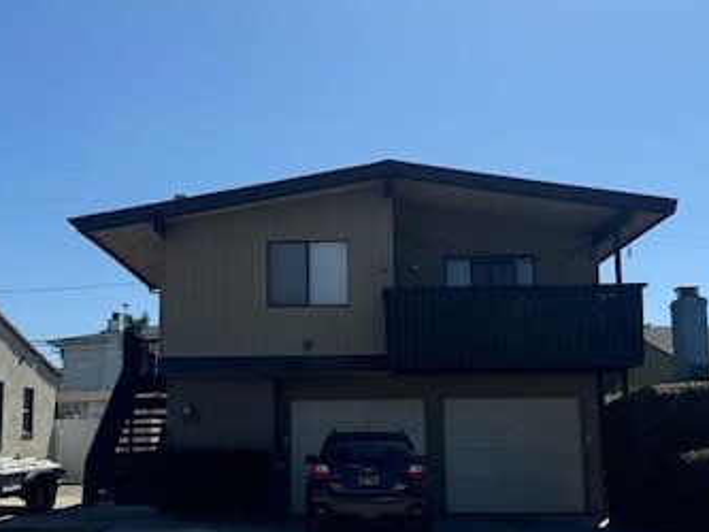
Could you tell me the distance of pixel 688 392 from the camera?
14.3 m

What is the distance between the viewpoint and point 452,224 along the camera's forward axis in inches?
750

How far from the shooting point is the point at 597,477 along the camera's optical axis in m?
17.9

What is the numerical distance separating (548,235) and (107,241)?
8890 millimetres

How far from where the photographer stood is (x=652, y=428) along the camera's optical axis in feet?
48.4

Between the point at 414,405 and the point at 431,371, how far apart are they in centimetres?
177

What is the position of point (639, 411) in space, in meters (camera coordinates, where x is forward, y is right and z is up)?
(15.33, 4.69, -2.41)

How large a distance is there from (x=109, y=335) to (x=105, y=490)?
26.1 meters

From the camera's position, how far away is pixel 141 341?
21.5m

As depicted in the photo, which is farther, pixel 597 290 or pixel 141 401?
pixel 141 401

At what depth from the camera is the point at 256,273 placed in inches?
684

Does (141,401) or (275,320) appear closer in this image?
(275,320)

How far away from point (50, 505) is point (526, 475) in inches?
382

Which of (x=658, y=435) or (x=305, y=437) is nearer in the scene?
(x=658, y=435)

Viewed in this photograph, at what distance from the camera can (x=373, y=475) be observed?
12.8 m

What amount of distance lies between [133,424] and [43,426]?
7.67 meters

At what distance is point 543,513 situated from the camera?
58.1 ft

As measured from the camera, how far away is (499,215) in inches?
750

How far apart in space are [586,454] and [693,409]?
13.1 ft

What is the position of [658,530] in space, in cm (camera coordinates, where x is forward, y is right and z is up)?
(1476, 485, -423)

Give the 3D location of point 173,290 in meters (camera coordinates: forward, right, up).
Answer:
(17.38, -3.42, -0.47)
